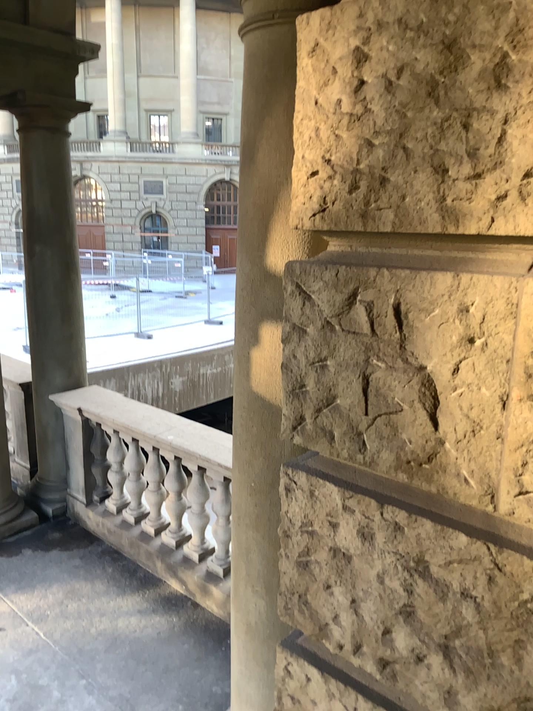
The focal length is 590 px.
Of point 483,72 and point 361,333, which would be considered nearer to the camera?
point 483,72

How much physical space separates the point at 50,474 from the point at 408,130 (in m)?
4.49

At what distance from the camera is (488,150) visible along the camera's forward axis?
1.02 metres

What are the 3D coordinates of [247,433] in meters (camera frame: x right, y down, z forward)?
(-0.06, 0.30, 2.08)

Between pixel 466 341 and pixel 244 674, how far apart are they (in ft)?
5.79

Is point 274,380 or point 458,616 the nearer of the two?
point 458,616

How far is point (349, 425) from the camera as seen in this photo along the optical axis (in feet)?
4.32

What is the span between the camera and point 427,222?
112cm

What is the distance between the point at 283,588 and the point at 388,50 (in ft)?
4.26

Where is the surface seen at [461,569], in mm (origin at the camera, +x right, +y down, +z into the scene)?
(392, 445, 1181)

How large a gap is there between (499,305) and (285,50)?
111 cm

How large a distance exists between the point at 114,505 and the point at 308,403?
10.9 ft

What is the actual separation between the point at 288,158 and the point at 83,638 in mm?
2863

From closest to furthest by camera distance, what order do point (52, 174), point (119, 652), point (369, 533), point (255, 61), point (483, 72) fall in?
point (483, 72) → point (369, 533) → point (255, 61) → point (119, 652) → point (52, 174)

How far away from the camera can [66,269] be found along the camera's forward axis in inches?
176

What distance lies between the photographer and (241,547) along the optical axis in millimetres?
2205

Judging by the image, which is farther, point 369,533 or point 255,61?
point 255,61

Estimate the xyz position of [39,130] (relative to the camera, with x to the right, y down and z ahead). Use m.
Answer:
(-1.60, -1.53, 4.16)

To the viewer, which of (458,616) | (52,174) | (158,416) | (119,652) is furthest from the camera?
(52,174)

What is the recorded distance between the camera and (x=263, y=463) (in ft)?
6.77

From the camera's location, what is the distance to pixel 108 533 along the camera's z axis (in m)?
4.18

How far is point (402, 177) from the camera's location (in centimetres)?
114

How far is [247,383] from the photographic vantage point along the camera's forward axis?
204cm
